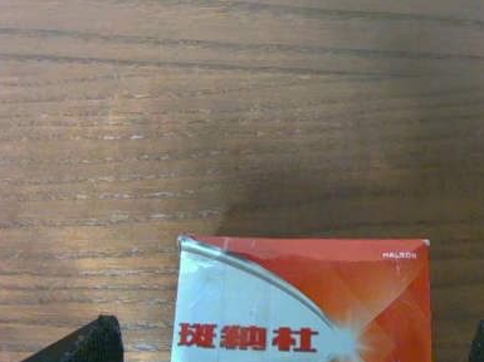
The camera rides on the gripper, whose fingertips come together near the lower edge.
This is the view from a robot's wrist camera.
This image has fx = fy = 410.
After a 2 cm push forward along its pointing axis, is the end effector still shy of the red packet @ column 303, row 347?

No.

